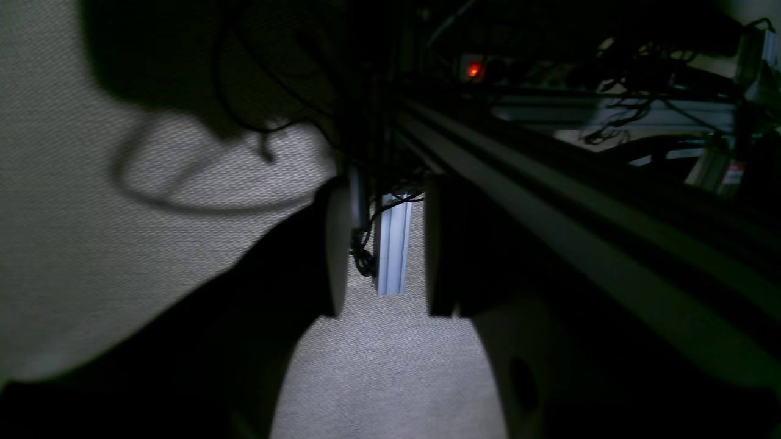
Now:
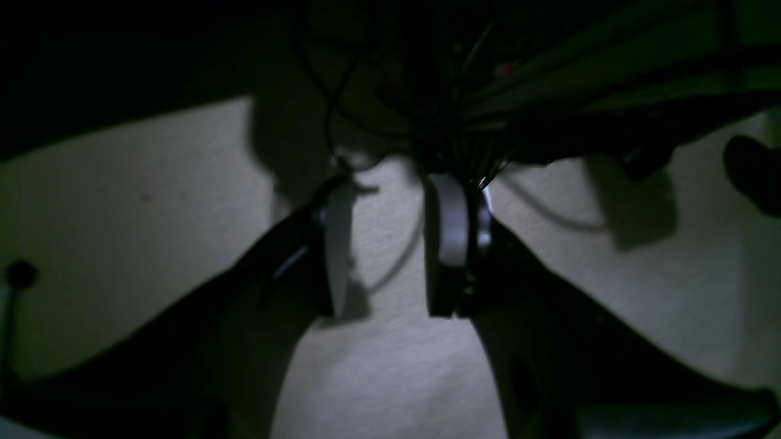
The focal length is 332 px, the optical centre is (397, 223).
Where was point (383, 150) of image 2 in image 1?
[295, 114]
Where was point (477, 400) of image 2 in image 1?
[343, 394]
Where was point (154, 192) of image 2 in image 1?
out of view
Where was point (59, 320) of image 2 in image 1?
out of view
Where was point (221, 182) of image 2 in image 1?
[20, 88]
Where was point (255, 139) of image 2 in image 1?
[88, 38]
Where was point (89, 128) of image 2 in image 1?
out of view
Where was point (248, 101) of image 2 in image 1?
out of view
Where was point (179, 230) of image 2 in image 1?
out of view
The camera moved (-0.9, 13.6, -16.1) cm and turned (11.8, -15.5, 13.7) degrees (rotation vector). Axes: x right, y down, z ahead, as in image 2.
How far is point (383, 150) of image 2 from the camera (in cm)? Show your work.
In image 1: (295, 114)
Lens distortion: small
Without the rotation = (295, 114) rotated by (-11.8, 15.5, -13.7) degrees = (376, 203)
Shift in y = 203 - 150 = 53 px
Pixels from centre = 203 - 223 = -20 px
Depth = (focal length * move down - pixels from centre * move ahead) / shift = (332 * 13.6 - (-20) * (-16.1)) / 53 = (4515.2 - 322) / 53 = 4193.2 / 53 = 79.1 cm
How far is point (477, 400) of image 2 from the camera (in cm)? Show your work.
In image 1: (343, 394)
Lens distortion: small
Without the rotation = (343, 394) rotated by (-11.8, 15.5, -13.7) degrees = (490, 493)
Shift in y = 493 - 400 = 93 px
Pixels from centre = 493 - 223 = 270 px
Depth = (focal length * move down - pixels from centre * move ahead) / shift = (332 * 13.6 - 270 * (-16.1)) / 93 = (4515.2 - (-4347)) / 93 = 8862.2 / 93 = 95.3 cm
